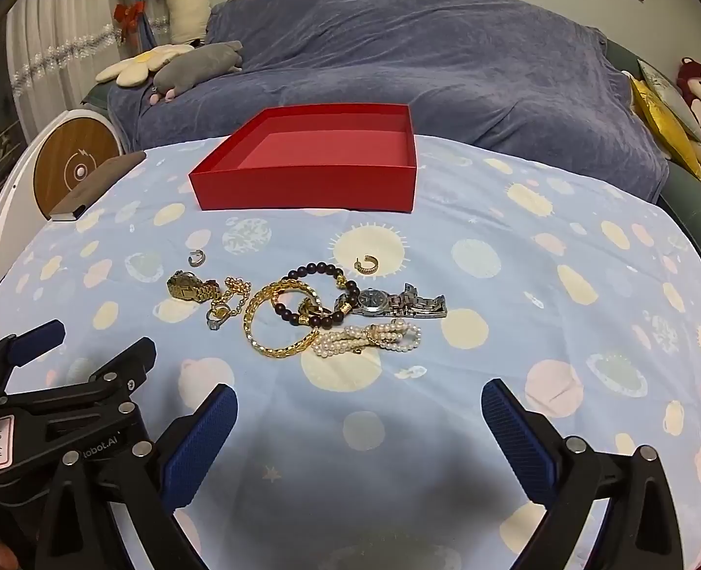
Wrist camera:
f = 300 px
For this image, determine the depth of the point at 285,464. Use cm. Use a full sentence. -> The distance between the lens and the point at 285,464 is 14.2 cm.
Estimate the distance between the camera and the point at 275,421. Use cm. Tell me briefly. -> The point at 275,421 is at a depth of 15.9 cm.
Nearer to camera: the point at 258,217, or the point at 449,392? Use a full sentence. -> Between the point at 449,392 and the point at 258,217, the nearer to the camera turns out to be the point at 449,392.
